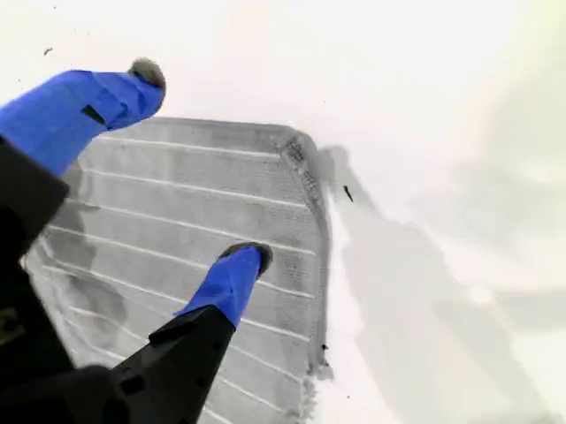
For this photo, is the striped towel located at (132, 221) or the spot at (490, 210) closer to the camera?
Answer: the spot at (490, 210)
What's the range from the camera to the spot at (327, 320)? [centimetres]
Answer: 21.4 cm
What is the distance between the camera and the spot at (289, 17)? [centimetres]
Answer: 18.8 cm
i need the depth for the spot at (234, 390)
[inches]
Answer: 9.8 in
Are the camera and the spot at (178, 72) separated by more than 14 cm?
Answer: yes
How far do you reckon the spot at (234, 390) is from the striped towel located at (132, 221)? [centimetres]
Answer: 12.8 cm
